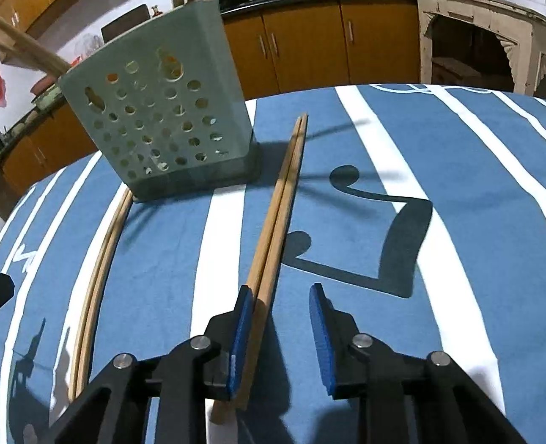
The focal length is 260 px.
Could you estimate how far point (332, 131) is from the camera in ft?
0.78

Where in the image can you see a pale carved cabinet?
(495, 32)

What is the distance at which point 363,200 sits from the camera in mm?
173

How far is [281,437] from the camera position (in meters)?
0.09

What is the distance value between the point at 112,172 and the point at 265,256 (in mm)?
270

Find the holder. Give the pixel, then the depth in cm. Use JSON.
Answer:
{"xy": [160, 121], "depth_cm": 17.0}

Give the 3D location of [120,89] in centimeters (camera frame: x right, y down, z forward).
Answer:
(-10.9, -9.3, 14.4)

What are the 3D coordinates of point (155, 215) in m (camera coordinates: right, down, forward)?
(-0.104, -0.006, 0.213)

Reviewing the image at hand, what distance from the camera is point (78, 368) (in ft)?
0.41

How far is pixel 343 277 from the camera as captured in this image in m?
0.14

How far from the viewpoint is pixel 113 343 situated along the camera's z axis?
0.14 meters

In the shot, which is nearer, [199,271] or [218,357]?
[218,357]

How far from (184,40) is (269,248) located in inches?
5.54

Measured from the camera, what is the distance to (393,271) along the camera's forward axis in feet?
0.44

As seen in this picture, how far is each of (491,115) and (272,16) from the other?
117.0 cm

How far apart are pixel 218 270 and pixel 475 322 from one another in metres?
0.16

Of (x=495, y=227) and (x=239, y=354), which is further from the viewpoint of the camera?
(x=495, y=227)

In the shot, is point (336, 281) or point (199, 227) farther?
point (199, 227)

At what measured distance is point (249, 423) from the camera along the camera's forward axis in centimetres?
9.7
